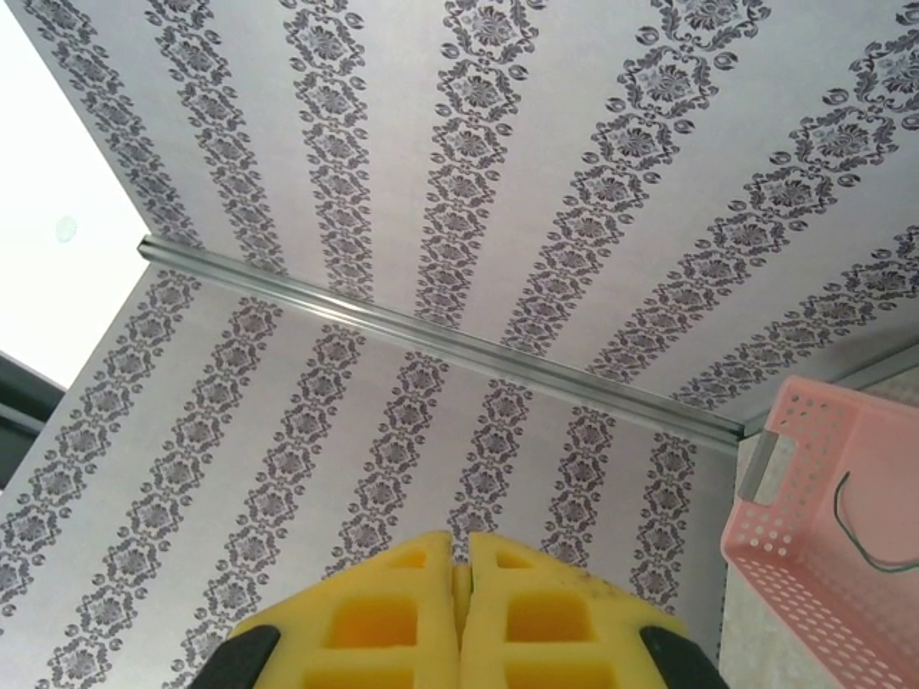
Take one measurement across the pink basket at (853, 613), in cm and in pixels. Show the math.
Physical span ≈ 24.7 cm
Opposite edges: (820, 383), (820, 661)
Span in the image = 661 − 383 = 278 px
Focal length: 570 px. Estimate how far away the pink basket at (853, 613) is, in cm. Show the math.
Distance = focal length × physical span / span in the image = 570 × 24.7 / 278 = 50.6 cm
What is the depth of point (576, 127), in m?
0.467
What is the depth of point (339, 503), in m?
0.780
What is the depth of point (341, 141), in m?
0.565
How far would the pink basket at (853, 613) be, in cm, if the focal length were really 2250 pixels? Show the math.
Distance = focal length × physical span / span in the image = 2250 × 24.7 / 278 = 199.9 cm
